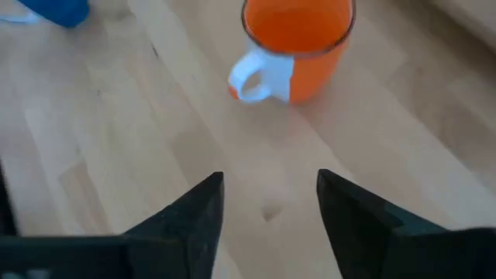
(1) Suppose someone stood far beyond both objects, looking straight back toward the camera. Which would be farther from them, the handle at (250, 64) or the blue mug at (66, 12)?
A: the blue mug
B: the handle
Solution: B
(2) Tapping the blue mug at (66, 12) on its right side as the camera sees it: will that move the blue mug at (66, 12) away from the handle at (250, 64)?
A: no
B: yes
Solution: B
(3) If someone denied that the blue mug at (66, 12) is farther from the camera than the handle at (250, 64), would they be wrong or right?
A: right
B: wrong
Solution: B
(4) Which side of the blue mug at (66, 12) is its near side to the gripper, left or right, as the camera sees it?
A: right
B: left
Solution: A
